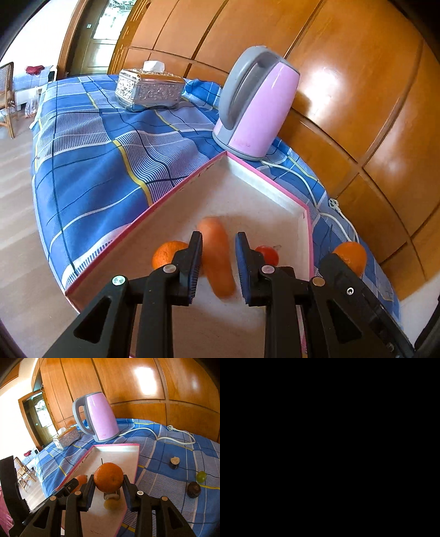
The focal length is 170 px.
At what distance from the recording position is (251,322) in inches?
4.93

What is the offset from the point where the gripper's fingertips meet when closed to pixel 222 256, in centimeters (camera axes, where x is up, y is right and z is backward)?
(-2.3, 0.3, -1.4)

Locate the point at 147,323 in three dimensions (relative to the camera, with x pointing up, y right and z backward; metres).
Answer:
(-0.048, -0.026, -0.044)

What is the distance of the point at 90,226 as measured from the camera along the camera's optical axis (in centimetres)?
12.6

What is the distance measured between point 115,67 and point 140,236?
2581 mm

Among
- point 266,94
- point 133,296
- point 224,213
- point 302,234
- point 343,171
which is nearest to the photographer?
point 133,296

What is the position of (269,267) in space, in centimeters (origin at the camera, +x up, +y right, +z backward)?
(-4.0, 2.7, -8.0)

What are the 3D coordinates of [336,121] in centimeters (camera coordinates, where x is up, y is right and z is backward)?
(21.5, 35.6, -38.8)

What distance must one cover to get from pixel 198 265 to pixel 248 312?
94 millimetres

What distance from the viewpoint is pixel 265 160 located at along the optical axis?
1.402 feet

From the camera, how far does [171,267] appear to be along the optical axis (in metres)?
0.08

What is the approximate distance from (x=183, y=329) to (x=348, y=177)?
56.7cm

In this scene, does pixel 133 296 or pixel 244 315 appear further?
pixel 244 315

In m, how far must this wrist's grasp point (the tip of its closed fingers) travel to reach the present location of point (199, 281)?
0.05

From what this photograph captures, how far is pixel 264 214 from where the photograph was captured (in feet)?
0.84

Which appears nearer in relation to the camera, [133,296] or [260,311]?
[133,296]

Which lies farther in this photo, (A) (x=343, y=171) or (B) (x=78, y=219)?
(A) (x=343, y=171)

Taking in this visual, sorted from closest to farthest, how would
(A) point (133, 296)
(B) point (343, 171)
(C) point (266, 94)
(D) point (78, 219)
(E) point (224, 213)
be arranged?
(A) point (133, 296) < (D) point (78, 219) < (E) point (224, 213) < (C) point (266, 94) < (B) point (343, 171)

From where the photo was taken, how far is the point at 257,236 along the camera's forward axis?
0.711ft

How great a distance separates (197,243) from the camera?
10.4 cm

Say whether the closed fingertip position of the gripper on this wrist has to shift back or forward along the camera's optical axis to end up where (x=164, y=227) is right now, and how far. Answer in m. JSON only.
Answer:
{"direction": "forward", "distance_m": 0.035}

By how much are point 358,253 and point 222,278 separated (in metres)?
0.12

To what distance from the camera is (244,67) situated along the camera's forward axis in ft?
0.74

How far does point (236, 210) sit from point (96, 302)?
8.14 inches

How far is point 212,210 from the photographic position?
0.22 meters

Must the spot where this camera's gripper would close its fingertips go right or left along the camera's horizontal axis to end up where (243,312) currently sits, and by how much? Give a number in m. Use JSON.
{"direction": "right", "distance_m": 0.024}

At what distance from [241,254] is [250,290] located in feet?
0.09
